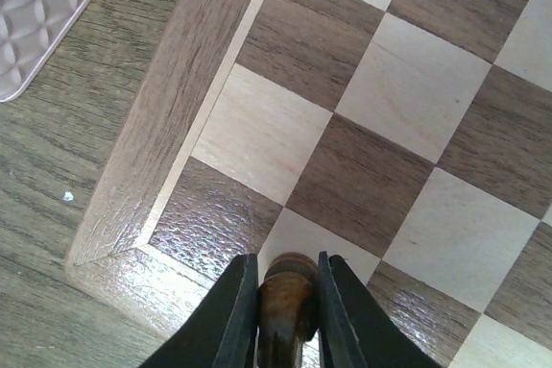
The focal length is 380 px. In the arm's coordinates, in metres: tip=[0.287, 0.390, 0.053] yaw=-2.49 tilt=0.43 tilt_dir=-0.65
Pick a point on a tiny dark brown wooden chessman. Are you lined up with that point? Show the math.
Tiny dark brown wooden chessman: at (288, 290)
Going straight down, the gripper lands at: (287, 277)
Gap right in the picture ~ 0.001 m
Gap up in the picture ~ 0.000 m
Picture right, in the arm's axes = (cos(yaw), sin(yaw)) = (cos(-2.49), sin(-2.49)) = (-0.795, -0.606)
Picture up, in the arm's axes = (-sin(yaw), cos(yaw)) = (0.606, -0.795)
Move = gap right * picture right + gap up * picture up = 0.001 * (-0.795, -0.606) + 0.000 * (0.606, -0.795) = (-0.001, -0.001) m
New position = tip + move = (0.287, 0.390) + (-0.001, -0.001) = (0.286, 0.389) m
Length of the move = sqrt((-0.001)**2 + (-0.001)**2) = 0.001 m
Lined up (within 0.02 m)? 0.001 < 0.02, so yes
